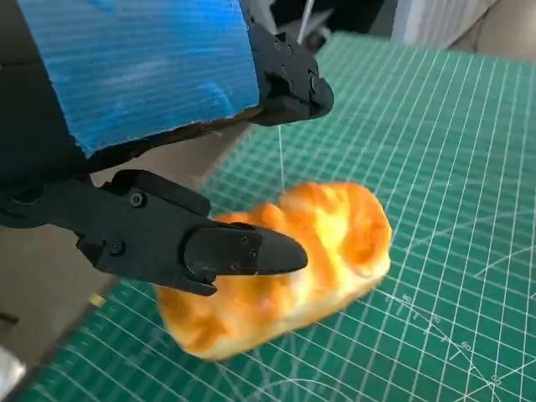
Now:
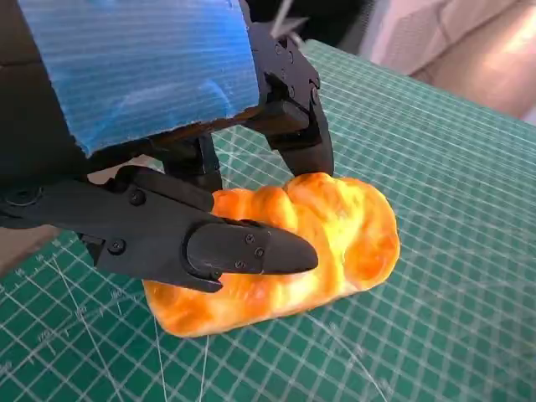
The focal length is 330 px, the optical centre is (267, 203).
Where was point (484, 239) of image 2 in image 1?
out of view
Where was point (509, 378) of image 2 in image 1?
out of view
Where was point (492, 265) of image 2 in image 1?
out of view
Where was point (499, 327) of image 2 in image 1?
out of view
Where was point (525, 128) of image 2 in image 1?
out of view
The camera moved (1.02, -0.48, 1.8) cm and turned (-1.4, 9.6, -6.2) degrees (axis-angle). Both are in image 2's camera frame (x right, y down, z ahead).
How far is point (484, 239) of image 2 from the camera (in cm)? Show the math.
Same point in image 1: out of view, so can't triangulate
Estimated depth ≈ 19.3 cm
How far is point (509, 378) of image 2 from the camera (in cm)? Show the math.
Same point in image 1: out of view, so can't triangulate
Estimated depth ≈ 14.9 cm
